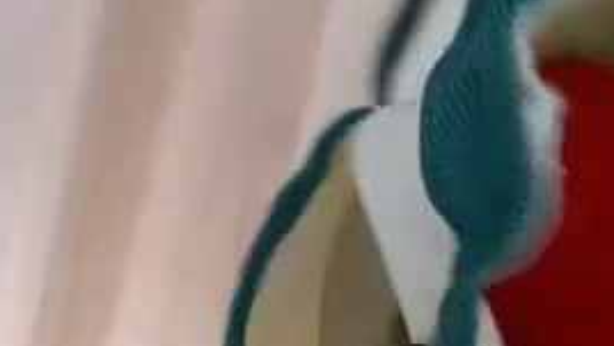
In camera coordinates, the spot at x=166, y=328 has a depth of 231 mm.
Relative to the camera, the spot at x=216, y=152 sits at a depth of 239 mm.
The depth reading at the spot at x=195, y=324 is 229 mm.
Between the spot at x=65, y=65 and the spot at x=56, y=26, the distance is 14 mm.
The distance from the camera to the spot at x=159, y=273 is 236 mm.
